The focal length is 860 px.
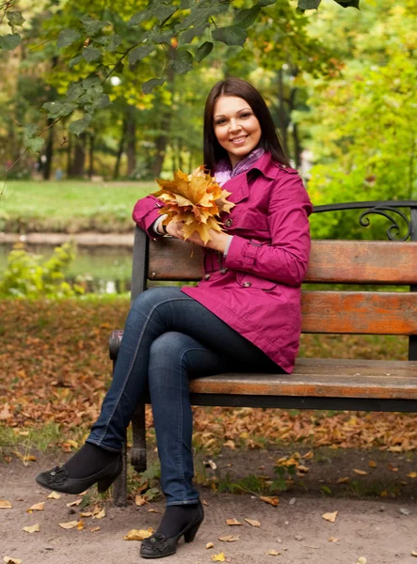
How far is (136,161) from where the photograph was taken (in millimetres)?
43812

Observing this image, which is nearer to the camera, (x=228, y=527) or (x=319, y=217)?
(x=228, y=527)

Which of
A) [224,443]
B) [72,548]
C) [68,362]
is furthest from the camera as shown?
[68,362]

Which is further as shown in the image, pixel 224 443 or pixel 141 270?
pixel 224 443

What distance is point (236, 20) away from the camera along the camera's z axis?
3.61 meters

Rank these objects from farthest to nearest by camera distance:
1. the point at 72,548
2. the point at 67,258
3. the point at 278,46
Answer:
the point at 67,258 → the point at 278,46 → the point at 72,548

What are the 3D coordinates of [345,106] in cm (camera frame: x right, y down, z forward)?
(277, -353, 1741)

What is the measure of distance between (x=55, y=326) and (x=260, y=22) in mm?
3711

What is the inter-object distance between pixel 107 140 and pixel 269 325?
134 feet

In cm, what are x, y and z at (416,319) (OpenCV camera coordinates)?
(93, 17, 386)

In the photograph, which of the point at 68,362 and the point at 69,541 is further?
the point at 68,362

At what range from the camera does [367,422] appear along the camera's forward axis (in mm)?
5398

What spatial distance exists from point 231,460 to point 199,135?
29472 mm

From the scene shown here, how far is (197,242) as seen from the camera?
3.47 metres

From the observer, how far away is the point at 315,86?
10.2m

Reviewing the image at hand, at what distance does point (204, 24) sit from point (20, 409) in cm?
277

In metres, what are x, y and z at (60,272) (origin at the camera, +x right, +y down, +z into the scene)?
(-2.19, -0.15, 12.79)

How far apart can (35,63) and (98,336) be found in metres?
25.7

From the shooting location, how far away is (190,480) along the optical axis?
3154mm

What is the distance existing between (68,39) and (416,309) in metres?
1.93

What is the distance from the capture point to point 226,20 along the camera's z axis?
20.9m

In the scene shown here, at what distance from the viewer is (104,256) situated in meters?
20.6

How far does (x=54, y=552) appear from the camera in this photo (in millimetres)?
3084
